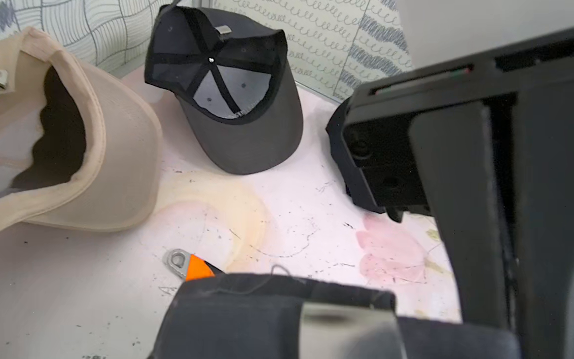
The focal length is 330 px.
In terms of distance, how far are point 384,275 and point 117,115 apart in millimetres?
382

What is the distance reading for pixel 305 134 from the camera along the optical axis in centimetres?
57.1

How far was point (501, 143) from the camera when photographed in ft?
0.288

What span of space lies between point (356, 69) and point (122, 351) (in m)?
0.606

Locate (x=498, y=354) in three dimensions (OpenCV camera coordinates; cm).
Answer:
(3.8, 2.9, 6.2)

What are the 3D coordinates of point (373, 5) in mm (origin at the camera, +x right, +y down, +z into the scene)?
(156, -297, 605)

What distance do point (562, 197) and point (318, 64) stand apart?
27.03 inches

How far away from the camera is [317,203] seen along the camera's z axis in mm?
480

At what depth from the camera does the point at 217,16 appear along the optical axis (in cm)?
48.7

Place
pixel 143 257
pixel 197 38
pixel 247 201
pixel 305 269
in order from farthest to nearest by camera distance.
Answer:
pixel 197 38
pixel 247 201
pixel 305 269
pixel 143 257

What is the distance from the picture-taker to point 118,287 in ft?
1.106

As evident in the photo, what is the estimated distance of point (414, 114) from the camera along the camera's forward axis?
10.2 cm

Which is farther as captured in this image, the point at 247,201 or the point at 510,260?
the point at 247,201

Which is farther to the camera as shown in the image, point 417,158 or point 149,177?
point 149,177

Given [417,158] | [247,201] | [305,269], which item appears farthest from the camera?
[247,201]

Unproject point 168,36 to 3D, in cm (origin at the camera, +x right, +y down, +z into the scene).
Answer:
(-18.6, -21.0, 50.7)

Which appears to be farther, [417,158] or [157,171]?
[157,171]

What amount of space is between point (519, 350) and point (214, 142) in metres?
0.429

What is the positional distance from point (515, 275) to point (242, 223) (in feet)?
1.216

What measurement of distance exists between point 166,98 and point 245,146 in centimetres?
16.9

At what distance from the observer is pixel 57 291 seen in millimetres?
320

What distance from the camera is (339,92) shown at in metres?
0.737

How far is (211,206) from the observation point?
429 mm
